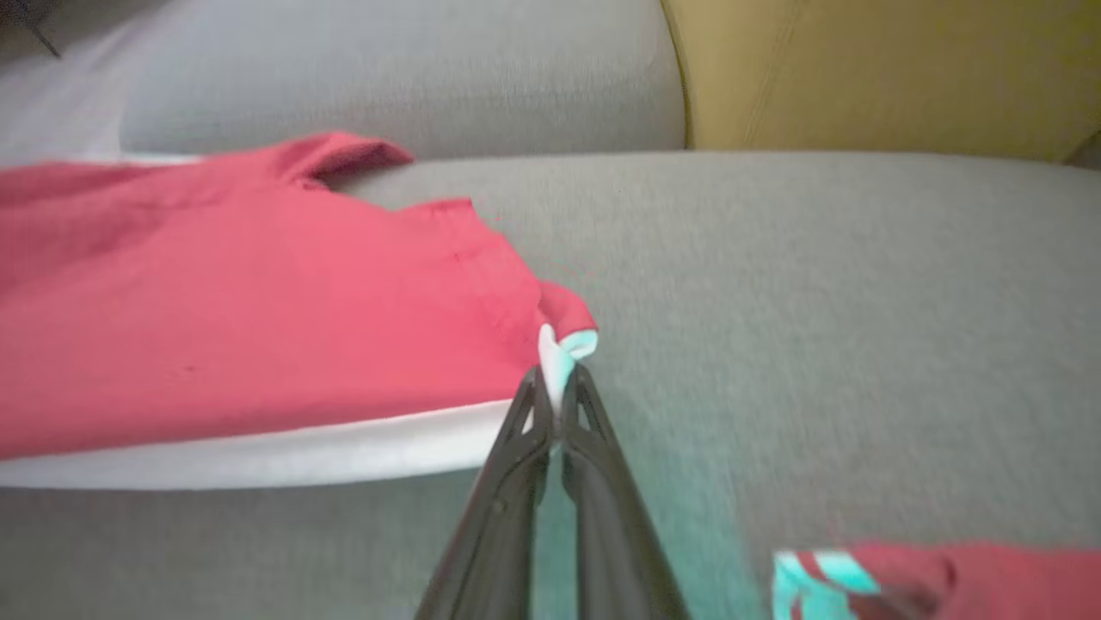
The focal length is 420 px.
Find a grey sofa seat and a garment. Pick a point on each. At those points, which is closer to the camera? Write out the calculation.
Grey sofa seat: pixel (491, 76), depth ~ 34.7 cm
Garment: pixel (235, 304), depth ~ 16.8 cm
Comparison: 16.8 < 34.7
Closer to the camera: garment
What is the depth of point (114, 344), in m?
0.155
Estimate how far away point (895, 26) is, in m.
0.247
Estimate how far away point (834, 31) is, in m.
0.260
